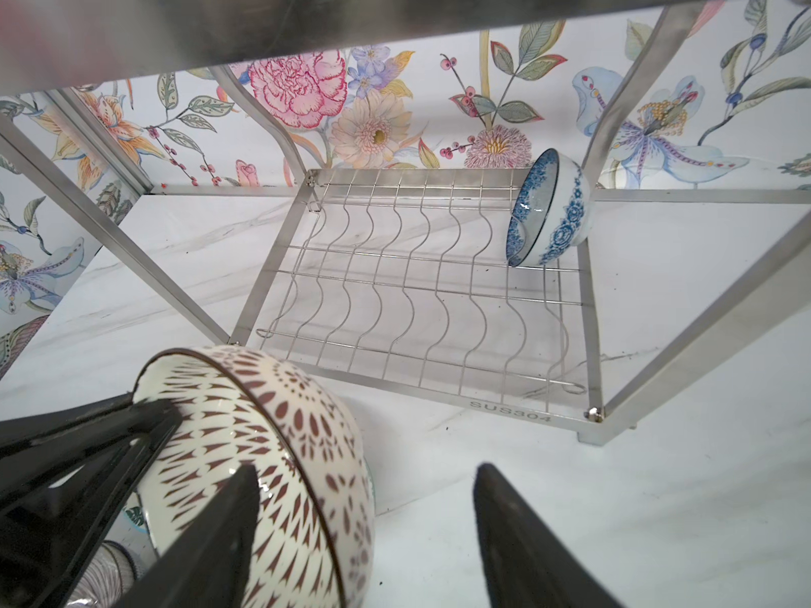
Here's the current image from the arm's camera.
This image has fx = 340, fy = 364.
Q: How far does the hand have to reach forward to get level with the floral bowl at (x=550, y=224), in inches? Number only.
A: 9.5
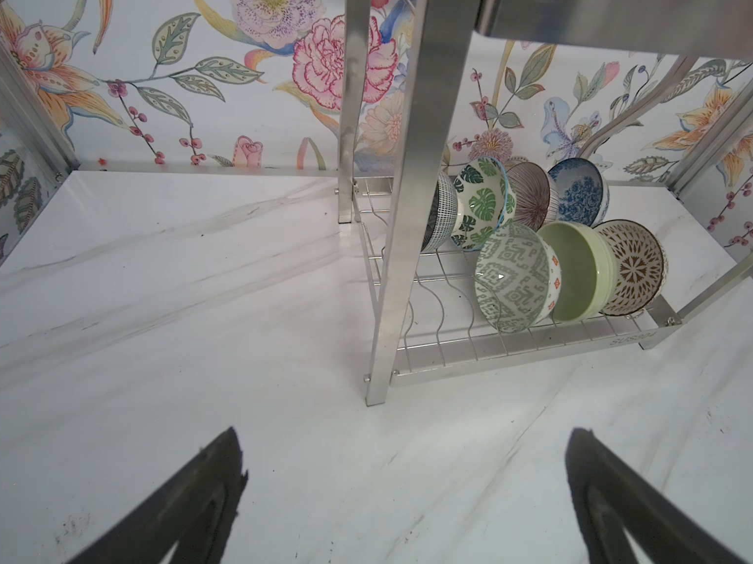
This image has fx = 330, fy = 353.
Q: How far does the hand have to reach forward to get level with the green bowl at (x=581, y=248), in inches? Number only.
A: 10.5
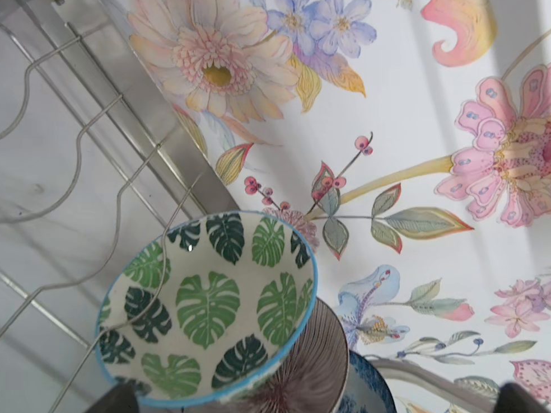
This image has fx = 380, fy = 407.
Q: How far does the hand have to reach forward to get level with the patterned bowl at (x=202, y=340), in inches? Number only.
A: 4.3
